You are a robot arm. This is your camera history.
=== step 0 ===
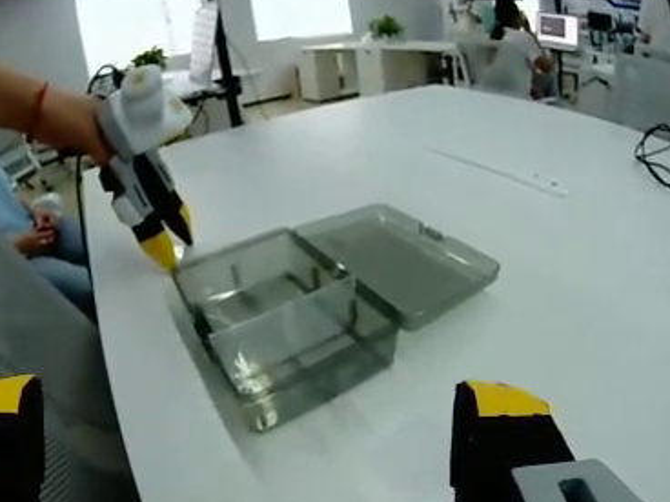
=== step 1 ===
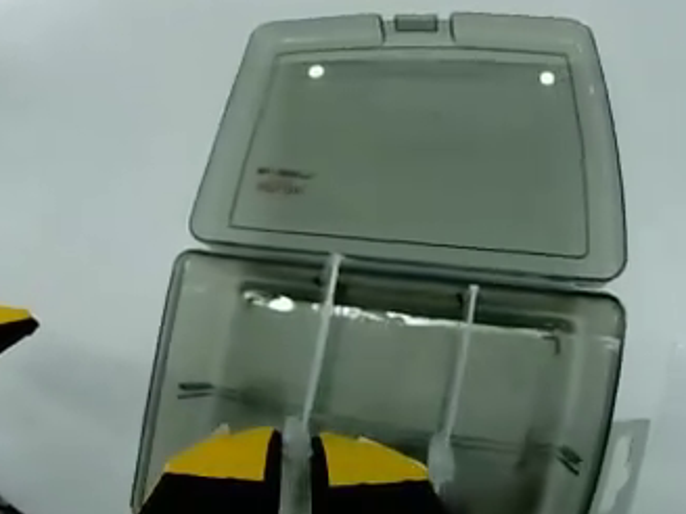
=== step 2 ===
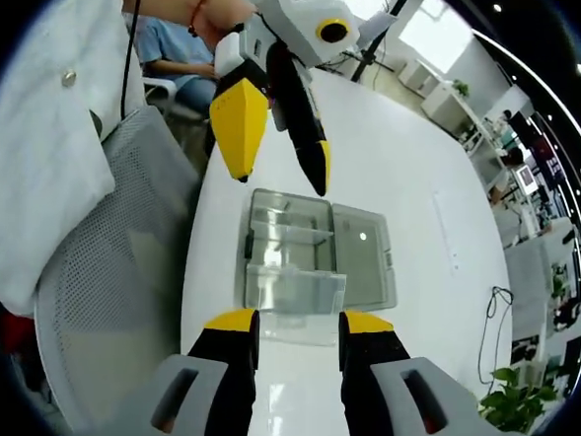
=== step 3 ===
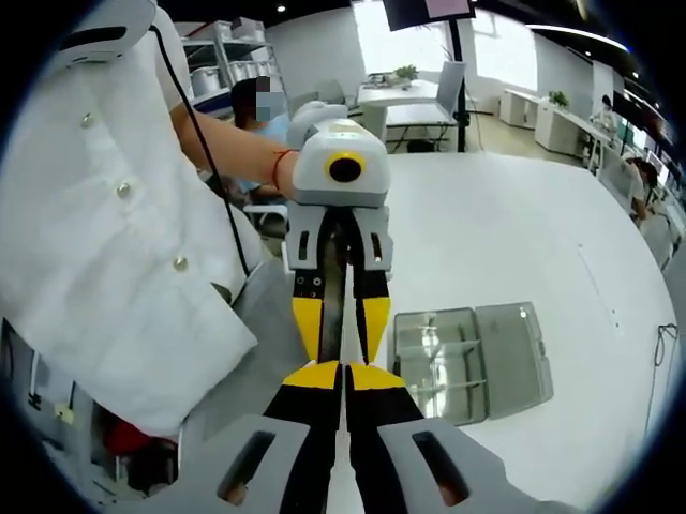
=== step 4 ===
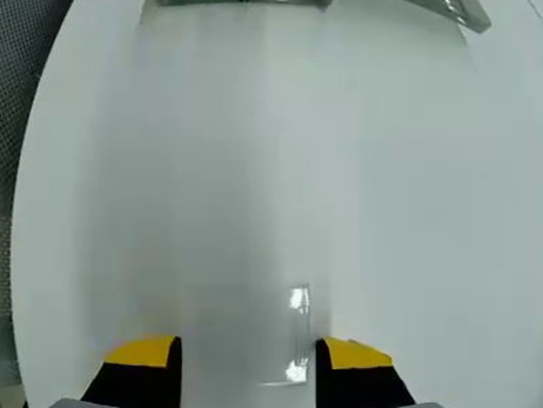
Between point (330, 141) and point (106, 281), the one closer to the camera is point (106, 281).
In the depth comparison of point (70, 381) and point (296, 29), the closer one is point (70, 381).
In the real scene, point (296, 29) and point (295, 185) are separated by ninety-seven millimetres, point to point.
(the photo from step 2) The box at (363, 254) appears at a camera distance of three hundred twelve millimetres.
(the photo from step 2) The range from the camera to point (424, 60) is three thousand thirty-five millimetres.
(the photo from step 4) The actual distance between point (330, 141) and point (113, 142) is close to one hundred eight millimetres.
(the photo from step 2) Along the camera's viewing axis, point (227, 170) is three hundred thirty-three millimetres out.
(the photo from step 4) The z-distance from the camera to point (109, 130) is one hundred thirty millimetres.
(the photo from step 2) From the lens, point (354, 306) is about two hundred sixty-four millimetres away.
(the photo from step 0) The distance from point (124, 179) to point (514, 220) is four hundred twenty-eight millimetres.
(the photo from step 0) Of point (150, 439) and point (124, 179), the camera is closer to point (150, 439).
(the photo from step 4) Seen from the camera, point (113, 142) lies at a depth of one hundred thirty millimetres.
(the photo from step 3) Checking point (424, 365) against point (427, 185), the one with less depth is point (424, 365).
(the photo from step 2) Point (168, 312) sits two hundred twenty-two millimetres from the camera.
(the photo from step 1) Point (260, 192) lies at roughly one hundred seventy-seven millimetres from the camera.
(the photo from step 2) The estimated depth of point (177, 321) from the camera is two hundred thirty-one millimetres.
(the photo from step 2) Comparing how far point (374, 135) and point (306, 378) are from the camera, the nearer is point (306, 378).
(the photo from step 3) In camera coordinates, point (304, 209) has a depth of one hundred eighty-three millimetres.
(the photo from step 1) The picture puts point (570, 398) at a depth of one hundred fifty-five millimetres.
